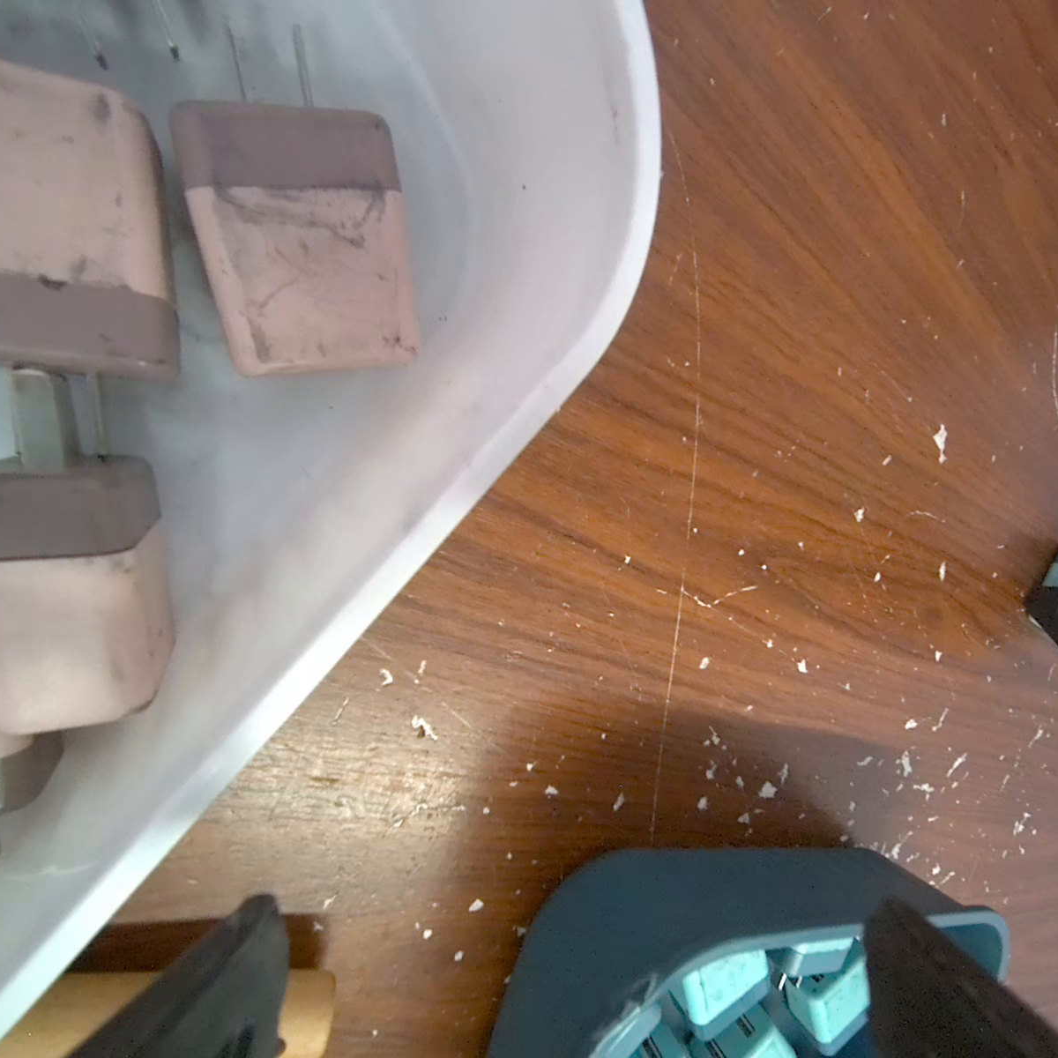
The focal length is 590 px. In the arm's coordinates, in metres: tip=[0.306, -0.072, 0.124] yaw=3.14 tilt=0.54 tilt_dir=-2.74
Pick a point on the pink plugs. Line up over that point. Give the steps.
Pink plugs: at (13, 212)
Spot straight below the gripper: (406, 652)
Offset right in the picture: about -0.066 m
Offset up in the picture: about 0.101 m
Picture right, in the arm's axes = (cos(yaw), sin(yaw)) = (cos(3.14), sin(3.14)) = (-1.000, 0.002)
Picture up, in the arm's axes = (-sin(yaw), cos(yaw)) = (-0.002, -1.000)
Move = offset right * picture right + offset up * picture up = -0.066 * (-1.000, 0.002) + 0.101 * (-0.002, -1.000) = (0.066, -0.101) m
Target = tip + move = (0.306, -0.072) + (0.066, -0.101) = (0.372, -0.173) m
Length of the move = sqrt(0.066^2 + (-0.101)^2) = 0.121 m
Lined up before the move (within 0.02 m)? 0.121 >= 0.02, so no
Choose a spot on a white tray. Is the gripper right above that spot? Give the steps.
White tray: at (575, 365)
Spot straight below the gripper: (406, 652)
Offset right in the picture: about 0.022 m
Offset up in the picture: about 0.077 m
Picture right, in the arm's axes = (cos(yaw), sin(yaw)) = (cos(3.14), sin(3.14)) = (-1.000, 0.002)
Picture up, in the arm's axes = (-sin(yaw), cos(yaw)) = (-0.002, -1.000)
Move = offset right * picture right + offset up * picture up = 0.022 * (-1.000, 0.002) + 0.077 * (-0.002, -1.000) = (-0.022, -0.077) m
Target = tip + move = (0.306, -0.072) + (-0.022, -0.077) = (0.284, -0.149) m
Length of the move = sqrt((-0.022)^2 + (-0.077)^2) = 0.080 m
Lined up (within 0.02 m)? 0.080 >= 0.02, so no
